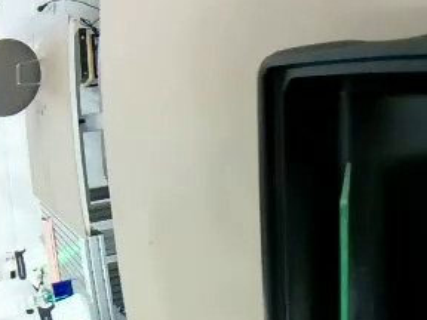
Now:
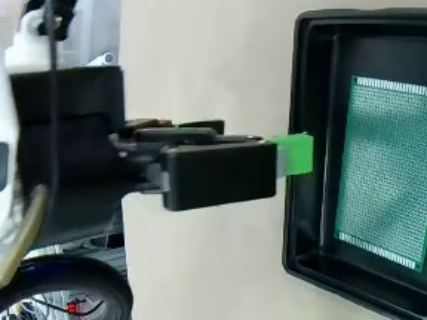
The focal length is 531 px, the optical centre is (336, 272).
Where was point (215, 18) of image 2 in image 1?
[184, 66]
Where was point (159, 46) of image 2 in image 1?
[134, 107]
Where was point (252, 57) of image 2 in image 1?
[229, 127]
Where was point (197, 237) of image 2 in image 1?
out of view
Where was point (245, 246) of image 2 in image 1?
out of view
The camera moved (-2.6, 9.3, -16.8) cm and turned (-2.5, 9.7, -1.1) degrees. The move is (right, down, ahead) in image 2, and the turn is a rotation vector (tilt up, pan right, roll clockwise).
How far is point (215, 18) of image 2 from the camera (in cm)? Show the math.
Match in image 1: (184, 66)
Lens distortion: too large to triangulate
Estimated depth ≈ 43.6 cm
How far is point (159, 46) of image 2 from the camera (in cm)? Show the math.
Match in image 1: (134, 107)
Lens distortion: too large to triangulate
Estimated depth ≈ 50.8 cm
